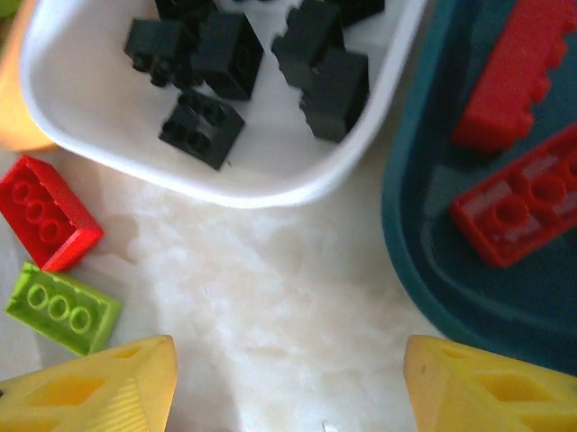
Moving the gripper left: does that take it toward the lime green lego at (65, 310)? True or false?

True.

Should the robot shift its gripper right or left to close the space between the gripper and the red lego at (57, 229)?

Left.

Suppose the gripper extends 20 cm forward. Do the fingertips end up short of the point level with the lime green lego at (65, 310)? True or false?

False.

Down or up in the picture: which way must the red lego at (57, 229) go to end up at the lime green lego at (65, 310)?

Down.

